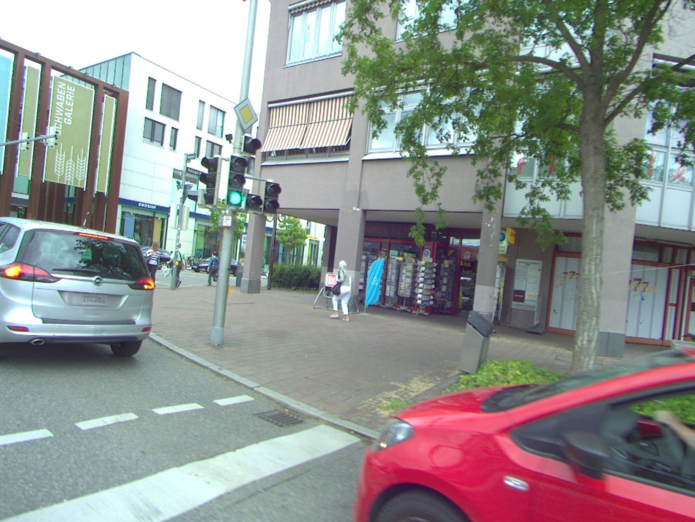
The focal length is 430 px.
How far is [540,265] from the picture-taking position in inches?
551

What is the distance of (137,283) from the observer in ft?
17.9

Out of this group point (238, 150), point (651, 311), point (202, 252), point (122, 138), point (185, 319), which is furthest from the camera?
point (202, 252)

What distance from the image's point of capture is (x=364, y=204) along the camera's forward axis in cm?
1412

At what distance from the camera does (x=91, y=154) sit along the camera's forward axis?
111 ft

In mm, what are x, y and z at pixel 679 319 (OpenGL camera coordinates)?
(10620, -1782, -13588)

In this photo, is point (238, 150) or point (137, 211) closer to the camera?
point (238, 150)

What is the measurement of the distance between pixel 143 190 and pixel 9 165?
11.0 meters

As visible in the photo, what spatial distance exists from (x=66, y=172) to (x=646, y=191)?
36.5m

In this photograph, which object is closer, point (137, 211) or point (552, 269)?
point (552, 269)

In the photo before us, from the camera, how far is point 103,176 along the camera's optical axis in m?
34.5

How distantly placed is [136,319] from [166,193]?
129 feet

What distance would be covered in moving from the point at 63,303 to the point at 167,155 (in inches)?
1583

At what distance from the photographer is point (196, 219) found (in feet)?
147

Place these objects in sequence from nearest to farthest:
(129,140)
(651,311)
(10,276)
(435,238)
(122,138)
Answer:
(10,276) → (651,311) → (435,238) → (122,138) → (129,140)

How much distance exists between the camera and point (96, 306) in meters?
5.08

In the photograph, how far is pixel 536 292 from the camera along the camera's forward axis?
14.0 metres

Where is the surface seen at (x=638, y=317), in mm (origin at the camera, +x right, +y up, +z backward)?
(9201, -1721, -13437)

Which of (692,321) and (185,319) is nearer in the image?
(185,319)

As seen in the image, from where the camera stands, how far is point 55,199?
132 feet

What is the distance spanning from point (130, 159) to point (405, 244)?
105ft

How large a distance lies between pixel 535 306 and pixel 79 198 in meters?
38.7

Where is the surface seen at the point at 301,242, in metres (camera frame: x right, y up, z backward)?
(-5.28, 2.07, -49.24)
